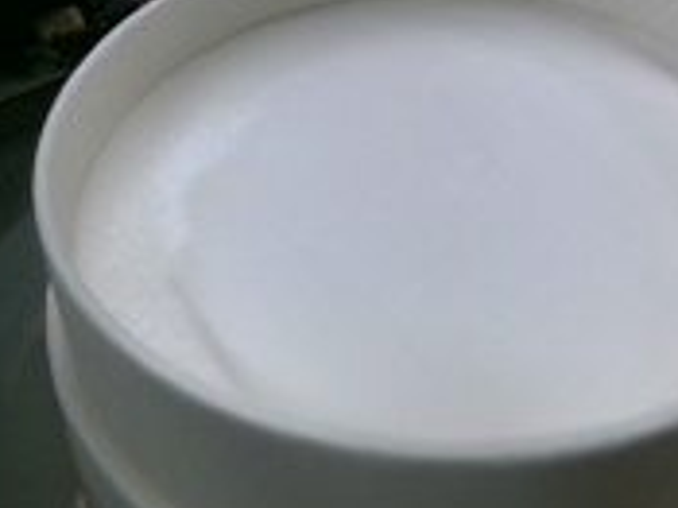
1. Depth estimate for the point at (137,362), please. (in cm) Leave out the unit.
6.0
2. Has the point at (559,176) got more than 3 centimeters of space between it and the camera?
yes
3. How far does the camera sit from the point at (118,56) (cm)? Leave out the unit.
8.2
